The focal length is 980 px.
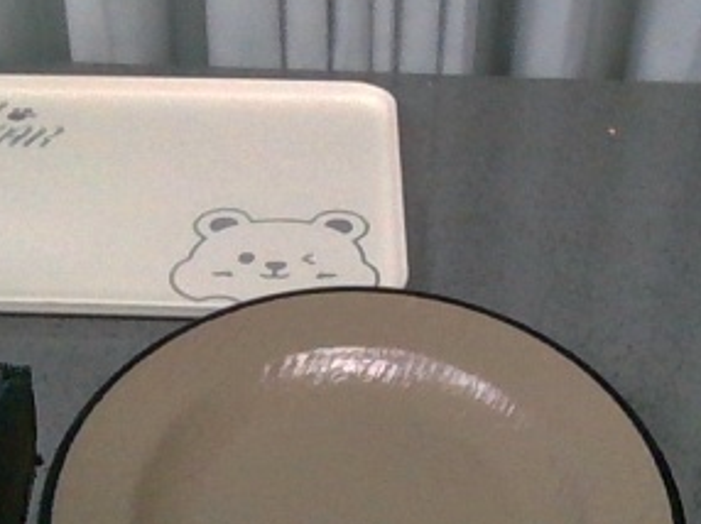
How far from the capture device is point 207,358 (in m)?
0.41

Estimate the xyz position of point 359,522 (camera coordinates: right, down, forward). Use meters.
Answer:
(0.003, 0.098, 0.378)

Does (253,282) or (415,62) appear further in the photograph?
(415,62)

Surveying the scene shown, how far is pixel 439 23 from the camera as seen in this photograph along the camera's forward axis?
0.72 m

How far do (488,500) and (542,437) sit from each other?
3.4 cm

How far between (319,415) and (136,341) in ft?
0.38

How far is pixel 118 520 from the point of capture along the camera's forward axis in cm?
35.6

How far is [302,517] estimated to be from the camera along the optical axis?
0.38 meters

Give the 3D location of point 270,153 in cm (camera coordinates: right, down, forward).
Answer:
(-5.3, -7.2, 64.0)

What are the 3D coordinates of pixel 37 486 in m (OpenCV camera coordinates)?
(-0.127, 0.091, 0.403)

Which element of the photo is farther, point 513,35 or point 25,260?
point 513,35

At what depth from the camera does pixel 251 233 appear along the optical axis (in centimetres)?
56.0

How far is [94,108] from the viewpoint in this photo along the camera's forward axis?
27.38 inches

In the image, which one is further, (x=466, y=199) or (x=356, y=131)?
(x=356, y=131)

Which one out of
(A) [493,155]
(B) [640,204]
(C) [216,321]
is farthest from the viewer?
(A) [493,155]

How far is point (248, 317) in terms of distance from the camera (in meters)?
0.43

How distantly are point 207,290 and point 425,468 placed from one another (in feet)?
0.56

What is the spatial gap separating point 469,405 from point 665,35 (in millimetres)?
431

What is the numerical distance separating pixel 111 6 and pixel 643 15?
0.40 metres

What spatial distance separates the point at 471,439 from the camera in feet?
1.34

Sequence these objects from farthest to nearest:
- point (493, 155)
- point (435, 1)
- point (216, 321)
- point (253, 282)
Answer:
point (435, 1) > point (493, 155) > point (253, 282) > point (216, 321)

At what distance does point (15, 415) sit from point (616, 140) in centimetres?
62.3

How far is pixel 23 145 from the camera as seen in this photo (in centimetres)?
64.8
